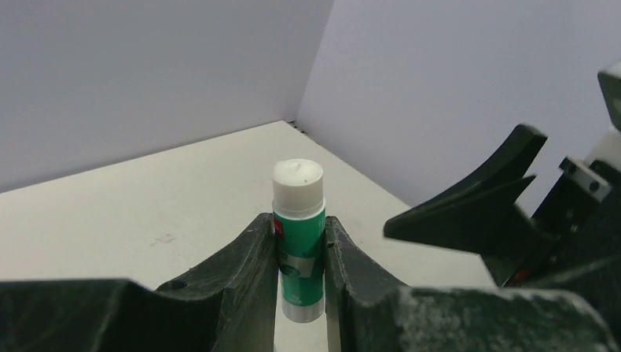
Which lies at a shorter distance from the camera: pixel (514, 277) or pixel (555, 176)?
pixel (514, 277)

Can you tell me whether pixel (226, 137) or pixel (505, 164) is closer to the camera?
pixel (505, 164)

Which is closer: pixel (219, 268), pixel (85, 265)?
pixel (219, 268)

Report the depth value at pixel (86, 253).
around 47.2 cm

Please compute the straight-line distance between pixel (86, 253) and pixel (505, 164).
around 52.2 cm

